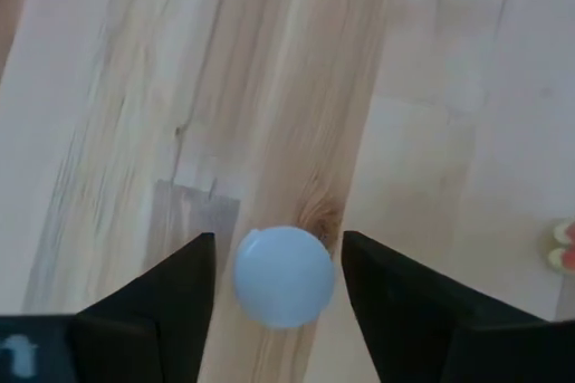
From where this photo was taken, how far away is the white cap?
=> Depth: 93 millimeters.
